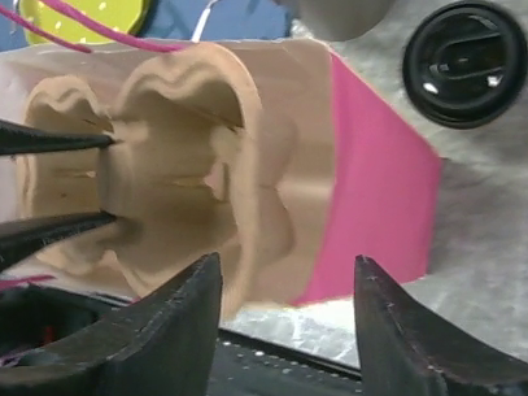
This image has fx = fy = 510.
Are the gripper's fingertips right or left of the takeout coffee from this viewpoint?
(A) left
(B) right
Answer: (A) left
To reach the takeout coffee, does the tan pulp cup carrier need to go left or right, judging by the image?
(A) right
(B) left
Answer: (A) right
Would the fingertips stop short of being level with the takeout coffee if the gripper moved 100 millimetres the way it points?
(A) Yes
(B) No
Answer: (A) Yes
